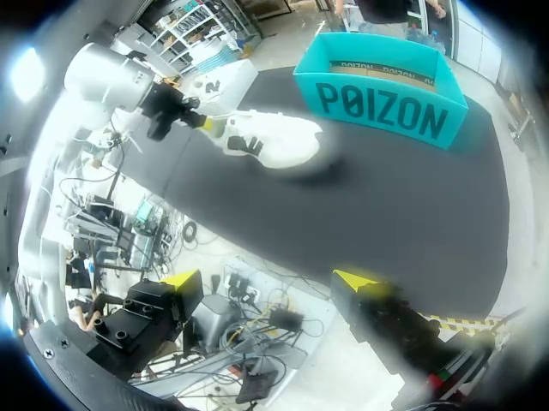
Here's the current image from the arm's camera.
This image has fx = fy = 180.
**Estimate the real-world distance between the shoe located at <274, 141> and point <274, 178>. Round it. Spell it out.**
Fourteen centimetres.

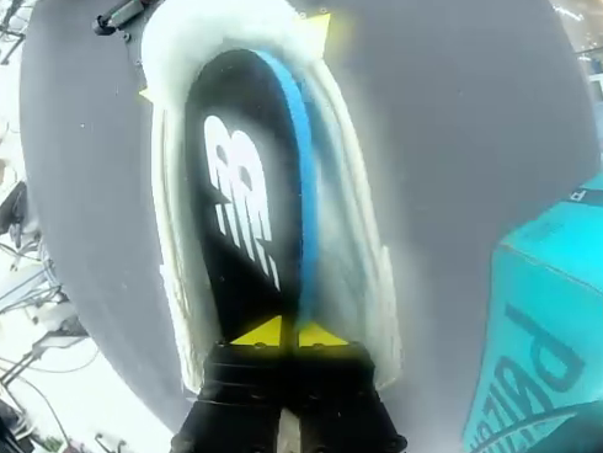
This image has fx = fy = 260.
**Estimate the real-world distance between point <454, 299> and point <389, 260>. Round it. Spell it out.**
Eight centimetres.

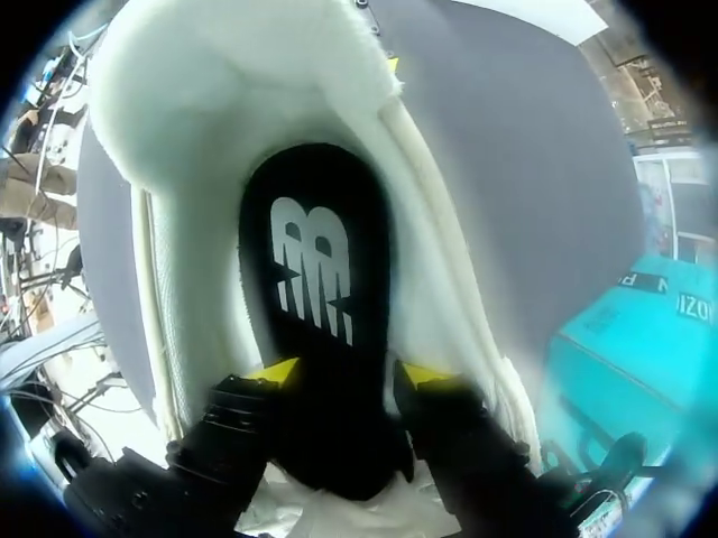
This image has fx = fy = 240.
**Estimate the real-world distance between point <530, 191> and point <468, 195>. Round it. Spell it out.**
Five centimetres.

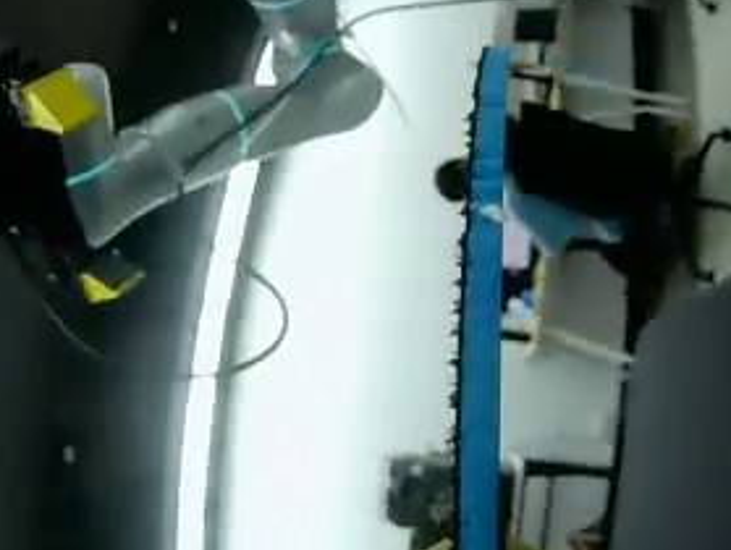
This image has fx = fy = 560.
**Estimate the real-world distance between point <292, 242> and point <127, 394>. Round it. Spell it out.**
One hundred forty-three centimetres.

